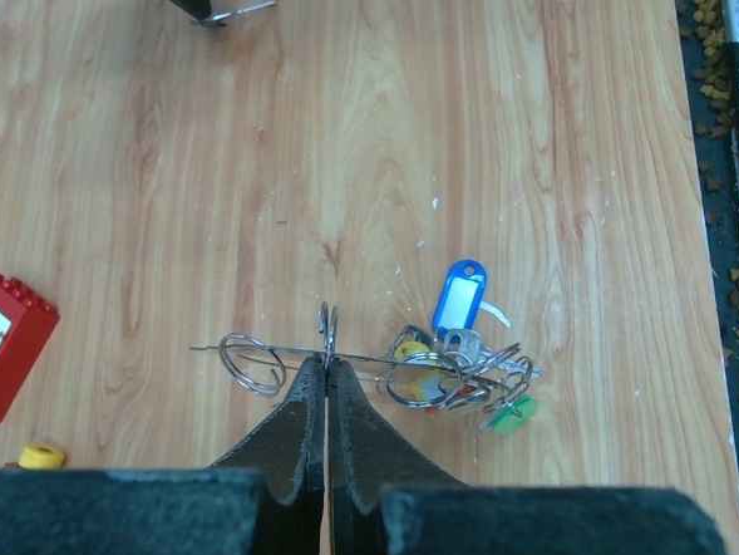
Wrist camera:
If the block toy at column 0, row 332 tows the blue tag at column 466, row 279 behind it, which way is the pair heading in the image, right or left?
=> left
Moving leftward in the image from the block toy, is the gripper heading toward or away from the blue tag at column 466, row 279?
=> away from
